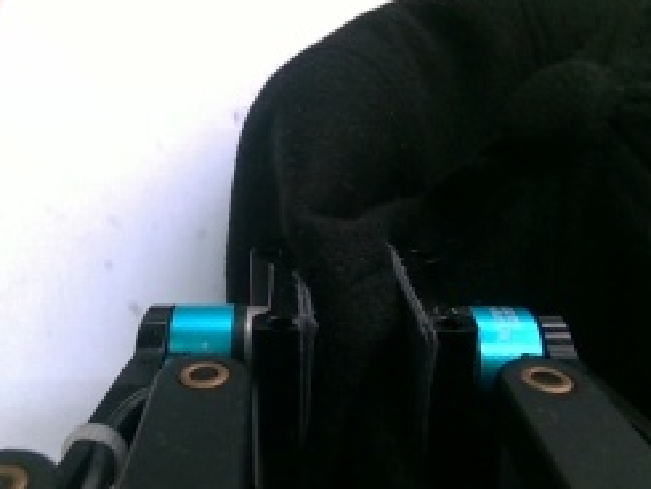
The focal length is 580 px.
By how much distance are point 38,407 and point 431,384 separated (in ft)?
0.29

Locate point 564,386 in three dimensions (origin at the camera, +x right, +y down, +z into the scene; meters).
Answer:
(0.029, 0.017, 0.072)

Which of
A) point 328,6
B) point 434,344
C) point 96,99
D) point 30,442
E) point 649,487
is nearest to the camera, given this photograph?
point 649,487

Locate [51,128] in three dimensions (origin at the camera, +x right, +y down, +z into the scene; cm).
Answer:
(-9.1, -3.9, 18.7)

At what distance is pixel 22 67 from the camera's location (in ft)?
0.69

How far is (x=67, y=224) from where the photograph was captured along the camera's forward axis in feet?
0.52

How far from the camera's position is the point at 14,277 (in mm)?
143

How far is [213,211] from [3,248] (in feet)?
0.19

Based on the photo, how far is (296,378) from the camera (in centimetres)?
8.1

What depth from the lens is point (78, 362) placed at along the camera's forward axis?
12.9 cm

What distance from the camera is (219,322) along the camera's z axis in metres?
0.08

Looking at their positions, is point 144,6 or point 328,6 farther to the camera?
point 328,6

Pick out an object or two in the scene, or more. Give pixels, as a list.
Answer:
- cap (575, 195)

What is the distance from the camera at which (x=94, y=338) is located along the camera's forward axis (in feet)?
0.44

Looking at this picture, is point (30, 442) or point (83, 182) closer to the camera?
point (30, 442)

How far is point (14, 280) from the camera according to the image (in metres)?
0.14

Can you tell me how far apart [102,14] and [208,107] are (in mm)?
85

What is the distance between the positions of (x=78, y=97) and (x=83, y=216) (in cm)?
6.3
